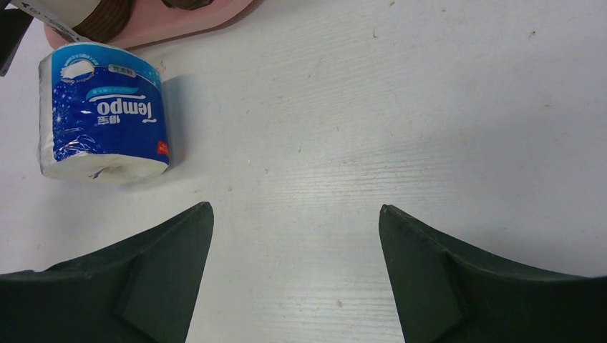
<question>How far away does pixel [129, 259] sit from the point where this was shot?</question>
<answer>Roughly 7.9 cm.</answer>
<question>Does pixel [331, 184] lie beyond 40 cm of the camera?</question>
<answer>No.</answer>
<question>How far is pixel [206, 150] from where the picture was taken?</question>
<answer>Roughly 32.4 cm.</answer>
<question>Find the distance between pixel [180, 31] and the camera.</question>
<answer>Roughly 33.8 cm.</answer>
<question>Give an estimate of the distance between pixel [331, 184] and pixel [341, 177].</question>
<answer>Roughly 1.1 cm.</answer>
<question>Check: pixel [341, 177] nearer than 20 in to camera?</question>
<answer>Yes.</answer>
